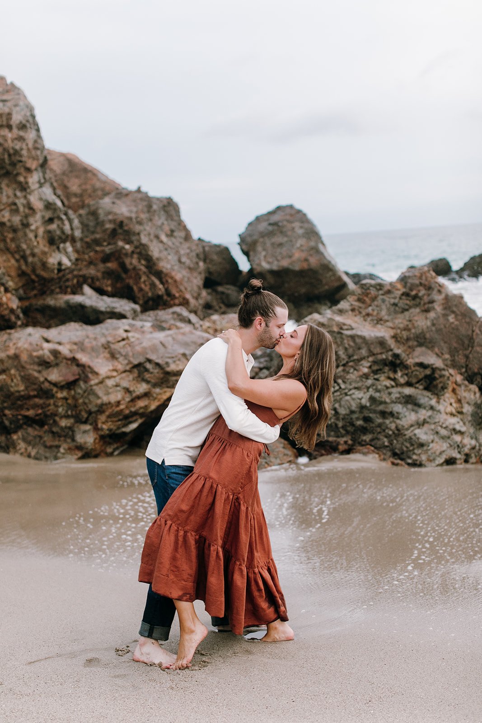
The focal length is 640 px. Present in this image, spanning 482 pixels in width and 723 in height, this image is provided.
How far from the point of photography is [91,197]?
551 inches

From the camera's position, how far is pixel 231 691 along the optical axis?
8.25 ft

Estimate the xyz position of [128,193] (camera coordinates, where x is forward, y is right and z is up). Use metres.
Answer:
(11.16, -1.96, 2.92)

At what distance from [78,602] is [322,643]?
1.34 meters

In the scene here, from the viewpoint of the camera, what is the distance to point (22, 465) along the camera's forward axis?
5.66m

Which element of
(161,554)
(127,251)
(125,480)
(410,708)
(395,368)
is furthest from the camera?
(127,251)

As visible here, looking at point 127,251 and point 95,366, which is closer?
point 95,366

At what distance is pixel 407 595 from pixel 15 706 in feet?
7.05

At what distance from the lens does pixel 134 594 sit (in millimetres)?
3658

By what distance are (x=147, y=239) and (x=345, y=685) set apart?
861cm

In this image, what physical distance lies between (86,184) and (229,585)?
12.6 m

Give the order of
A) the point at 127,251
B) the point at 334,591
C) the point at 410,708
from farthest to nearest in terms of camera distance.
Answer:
the point at 127,251, the point at 334,591, the point at 410,708

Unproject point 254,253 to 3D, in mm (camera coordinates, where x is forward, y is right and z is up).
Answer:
(12047, 254, 2016)

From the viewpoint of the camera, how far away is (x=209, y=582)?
115 inches

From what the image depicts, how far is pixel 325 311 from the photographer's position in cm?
696

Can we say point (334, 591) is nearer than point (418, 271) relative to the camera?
Yes

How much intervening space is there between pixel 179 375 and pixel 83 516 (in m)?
1.89

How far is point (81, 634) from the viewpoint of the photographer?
10.2 feet

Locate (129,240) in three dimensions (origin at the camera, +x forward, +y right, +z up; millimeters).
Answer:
(10195, -1759, 1913)

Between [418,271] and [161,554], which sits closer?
[161,554]

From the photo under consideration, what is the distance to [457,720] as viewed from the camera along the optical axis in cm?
231

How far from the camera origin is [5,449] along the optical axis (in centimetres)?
595

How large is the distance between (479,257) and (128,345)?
85.3 ft
